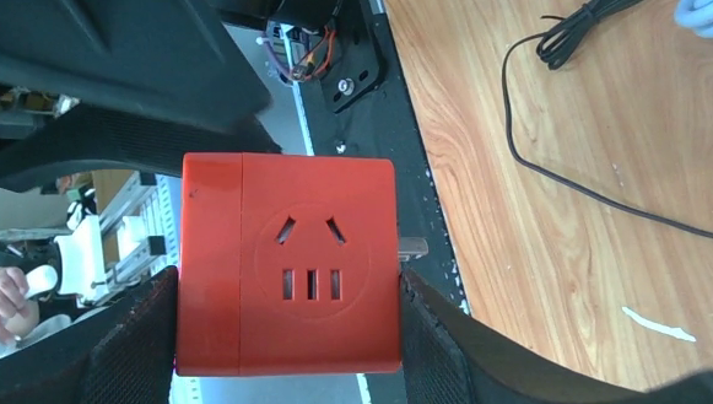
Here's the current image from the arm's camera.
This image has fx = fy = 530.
Question: Give me the direct distance from the point at (549, 68) to the point at (568, 145). Measure in inches. Leave out the unit.
Answer: 1.8

Question: How far is the point at (584, 79) from where the picture was taken (inches)? Leave out the unit.
Answer: 11.8

Question: Can you tell me which is farther away, the point at (685, 14) or the point at (491, 219)?
Answer: point at (491, 219)

Question: What's the depth of the point at (57, 399) in this frame (inches)? Leave out the unit.
Answer: 2.7

Question: Need depth of the point at (568, 145) from the camera. Measure in inches. Leave out the unit.
Answer: 12.1

Question: Camera distance of the point at (549, 68) (inches)? Leave out the unit.
Answer: 12.1

